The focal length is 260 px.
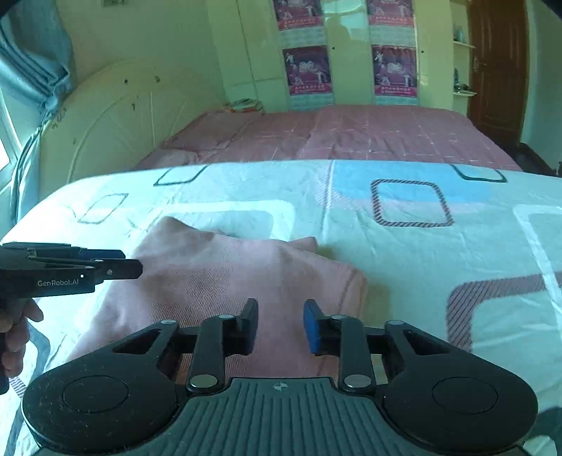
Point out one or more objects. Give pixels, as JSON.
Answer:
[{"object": "blue curtain", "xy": [31, 56]}]

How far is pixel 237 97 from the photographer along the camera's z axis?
2.224 m

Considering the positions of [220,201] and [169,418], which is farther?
[220,201]

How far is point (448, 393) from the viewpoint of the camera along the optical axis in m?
0.045

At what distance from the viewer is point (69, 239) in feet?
1.309

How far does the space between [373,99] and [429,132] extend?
1.119 m

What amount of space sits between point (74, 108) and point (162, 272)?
1209 mm

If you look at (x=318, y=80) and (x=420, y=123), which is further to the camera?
(x=318, y=80)

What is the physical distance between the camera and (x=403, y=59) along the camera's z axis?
63.43 inches

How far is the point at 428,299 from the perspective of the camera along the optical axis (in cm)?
21.7

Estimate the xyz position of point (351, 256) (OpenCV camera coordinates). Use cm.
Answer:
(7.3, 1.5, 27.0)

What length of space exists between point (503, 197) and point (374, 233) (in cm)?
24.5

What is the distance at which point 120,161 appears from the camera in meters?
1.171

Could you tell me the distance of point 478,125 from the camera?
2.015 m

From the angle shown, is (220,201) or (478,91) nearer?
(220,201)

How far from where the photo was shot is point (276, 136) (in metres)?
1.379

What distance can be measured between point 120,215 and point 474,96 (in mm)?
3049

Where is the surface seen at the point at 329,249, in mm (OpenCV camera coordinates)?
(52, 8, 283)
